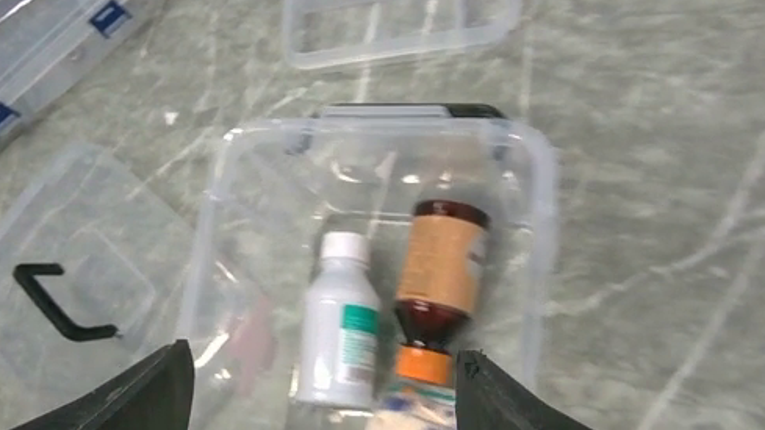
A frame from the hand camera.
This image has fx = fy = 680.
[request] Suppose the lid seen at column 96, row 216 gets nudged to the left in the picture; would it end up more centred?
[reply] no
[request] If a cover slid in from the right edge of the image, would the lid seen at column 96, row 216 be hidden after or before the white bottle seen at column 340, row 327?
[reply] after
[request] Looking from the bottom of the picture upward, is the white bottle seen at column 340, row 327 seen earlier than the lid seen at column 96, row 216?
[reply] yes
